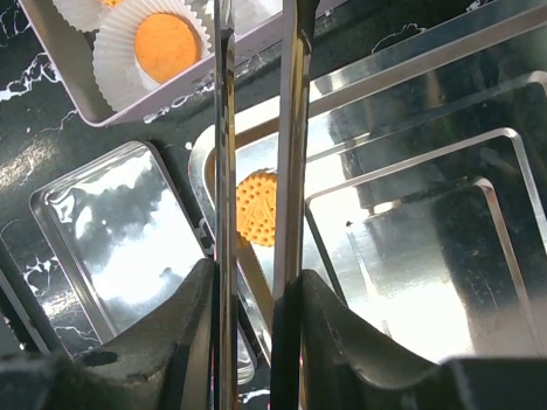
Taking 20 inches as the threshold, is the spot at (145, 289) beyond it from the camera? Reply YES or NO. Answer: NO.
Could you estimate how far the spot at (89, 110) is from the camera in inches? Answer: 10.8 inches.
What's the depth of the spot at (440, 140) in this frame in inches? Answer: 10.5 inches.
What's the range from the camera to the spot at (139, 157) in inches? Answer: 12.7 inches.
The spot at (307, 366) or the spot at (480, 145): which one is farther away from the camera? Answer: The spot at (480, 145).
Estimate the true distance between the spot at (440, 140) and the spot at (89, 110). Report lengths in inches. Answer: 8.2 inches.
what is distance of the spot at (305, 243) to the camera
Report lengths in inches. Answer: 12.0 inches.
